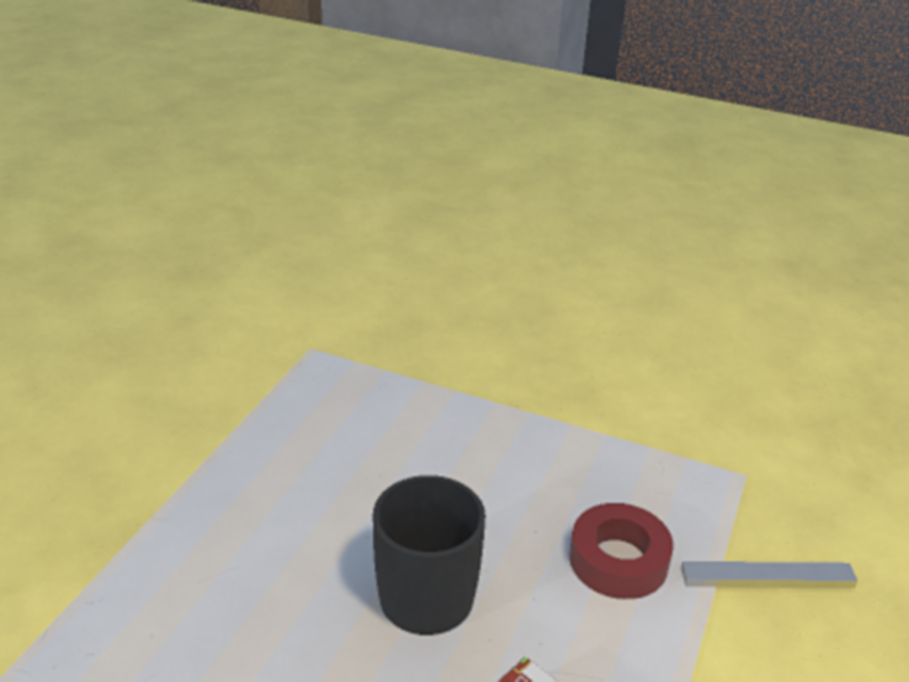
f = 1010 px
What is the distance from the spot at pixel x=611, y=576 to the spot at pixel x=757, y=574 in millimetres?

89

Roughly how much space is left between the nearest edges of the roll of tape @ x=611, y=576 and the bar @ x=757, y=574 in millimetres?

7

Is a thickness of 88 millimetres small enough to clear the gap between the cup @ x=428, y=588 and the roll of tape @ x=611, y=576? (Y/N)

N.

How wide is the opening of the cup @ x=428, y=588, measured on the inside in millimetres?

54

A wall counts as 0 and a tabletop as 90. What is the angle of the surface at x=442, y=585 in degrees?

2

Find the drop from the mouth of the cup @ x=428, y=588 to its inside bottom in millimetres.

62

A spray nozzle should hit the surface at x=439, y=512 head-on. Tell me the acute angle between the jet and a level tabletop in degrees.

1

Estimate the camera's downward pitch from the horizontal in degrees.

35

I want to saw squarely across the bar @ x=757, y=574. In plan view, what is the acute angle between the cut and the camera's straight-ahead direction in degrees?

1

